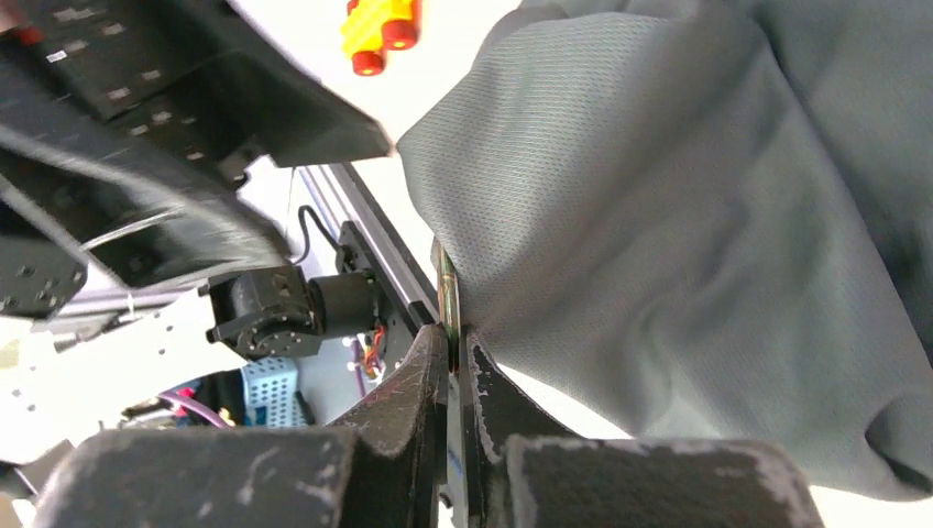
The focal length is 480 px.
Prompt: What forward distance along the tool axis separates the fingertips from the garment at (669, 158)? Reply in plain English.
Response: The along-axis distance from the fingertips to the garment at (669, 158) works out to 6.0 centimeters.

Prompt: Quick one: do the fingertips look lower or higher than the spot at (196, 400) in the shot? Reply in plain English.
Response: The fingertips are higher in the shot.

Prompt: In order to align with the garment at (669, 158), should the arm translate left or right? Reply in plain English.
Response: Relative to the gripper, the garment at (669, 158) is on the right.

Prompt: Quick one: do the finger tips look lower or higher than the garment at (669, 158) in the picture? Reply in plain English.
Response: The finger tips are lower in the picture.

